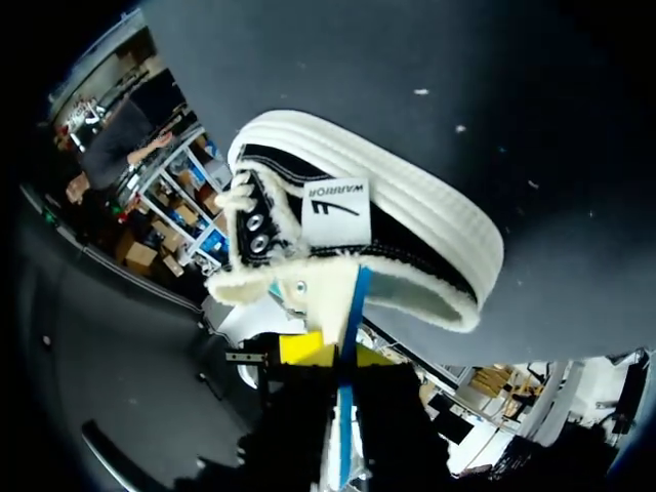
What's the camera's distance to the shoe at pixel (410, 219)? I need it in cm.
9.9 cm

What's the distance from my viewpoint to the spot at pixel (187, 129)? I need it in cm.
185.7 cm

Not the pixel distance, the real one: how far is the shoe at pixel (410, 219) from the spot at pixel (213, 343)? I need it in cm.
474.3 cm

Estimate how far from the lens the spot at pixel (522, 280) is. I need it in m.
0.103 m

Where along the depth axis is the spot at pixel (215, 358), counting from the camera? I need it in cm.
341.2 cm

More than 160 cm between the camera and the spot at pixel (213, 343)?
yes

